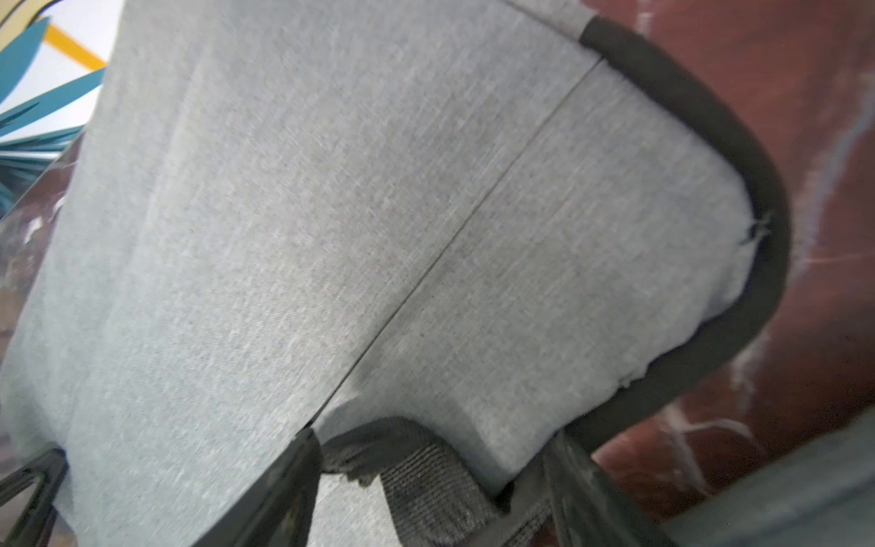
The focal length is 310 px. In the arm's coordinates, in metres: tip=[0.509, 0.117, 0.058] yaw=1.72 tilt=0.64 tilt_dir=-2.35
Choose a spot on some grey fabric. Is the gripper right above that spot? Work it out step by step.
Grey fabric: at (782, 513)
Where the gripper would land: (439, 436)
Error right in the picture ≈ 0.085 m
Error up in the picture ≈ -0.003 m
Picture right, in the arm's axes = (cos(yaw), sin(yaw)) = (cos(1.72), sin(1.72)) = (-0.149, 0.989)
Picture up, in the arm's axes = (-sin(yaw), cos(yaw)) = (-0.989, -0.149)
Move = error right × picture right + error up × picture up = 0.085 × (-0.149, 0.989) + (-0.003) × (-0.989, -0.149) = (-0.010, 0.085) m
New position = tip + move = (0.509, 0.117) + (-0.010, 0.085) = (0.499, 0.202) m
Distance to move = √((-0.010)² + 0.085²) = 0.086 m
Lined up (within 0.02 m)? 0.086 ≥ 0.02, so no
